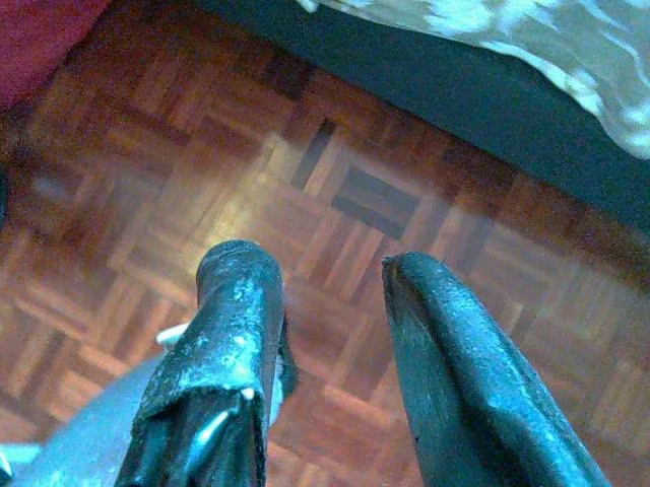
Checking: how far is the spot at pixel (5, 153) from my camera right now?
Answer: The camera is 64.9 centimetres from the spot at pixel (5, 153).
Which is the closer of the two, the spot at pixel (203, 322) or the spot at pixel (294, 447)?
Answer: Closer: the spot at pixel (203, 322)
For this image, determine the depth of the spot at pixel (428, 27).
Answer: It's 40.9 centimetres away.
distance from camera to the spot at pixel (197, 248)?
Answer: Roughly 64.4 centimetres from the viewpoint.
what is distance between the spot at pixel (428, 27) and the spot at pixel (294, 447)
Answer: Close to 62.0 centimetres.
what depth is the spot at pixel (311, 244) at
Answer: Depth: 65.1 centimetres.
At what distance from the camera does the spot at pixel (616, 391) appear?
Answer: Depth: 66.5 centimetres.
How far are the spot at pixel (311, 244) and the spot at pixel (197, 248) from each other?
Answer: Looks like 18.0 centimetres.
